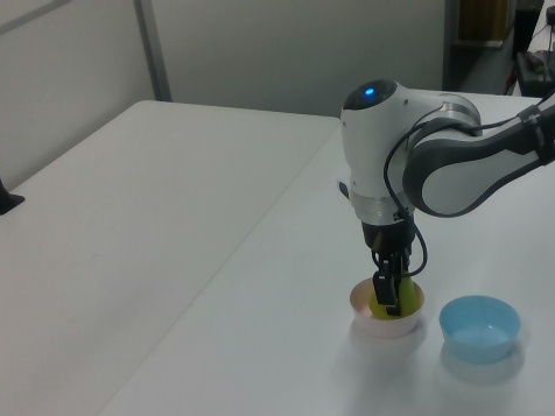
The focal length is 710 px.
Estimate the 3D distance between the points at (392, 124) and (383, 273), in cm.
22.5
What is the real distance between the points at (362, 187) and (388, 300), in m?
0.185
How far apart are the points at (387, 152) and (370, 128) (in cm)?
3.9
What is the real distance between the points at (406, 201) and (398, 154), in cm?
7.5
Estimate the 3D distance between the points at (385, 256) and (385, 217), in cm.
7.5
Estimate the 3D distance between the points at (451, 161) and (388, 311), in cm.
32.5
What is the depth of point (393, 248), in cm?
99.0
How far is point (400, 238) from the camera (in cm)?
98.2
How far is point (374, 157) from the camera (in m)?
0.886
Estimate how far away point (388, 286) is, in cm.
99.5
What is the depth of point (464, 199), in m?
0.816
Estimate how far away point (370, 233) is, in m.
0.986
